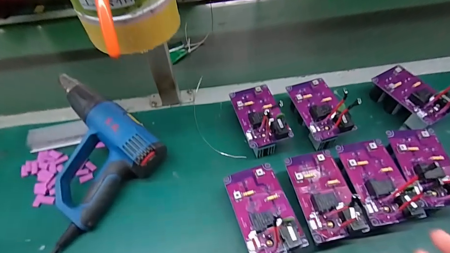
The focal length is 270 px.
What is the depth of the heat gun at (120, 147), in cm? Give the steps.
Edges: (80, 81), (81, 229)
Real span: about 28.1 cm
Span in pixels = sqrt((81 - 80)^2 + (229 - 81)^2) = 148 px
Distance = focal length * real span / span in pixels = 270 * 28.1 / 148 = 51.3 cm
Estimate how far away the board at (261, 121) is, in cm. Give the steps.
Edges: (246, 88), (272, 154)
Real span: about 14.1 cm
Span in pixels = sqrt((272 - 246)^2 + (154 - 88)^2) = 71 px
Distance = focal length * real span / span in pixels = 270 * 14.1 / 71 = 53.6 cm
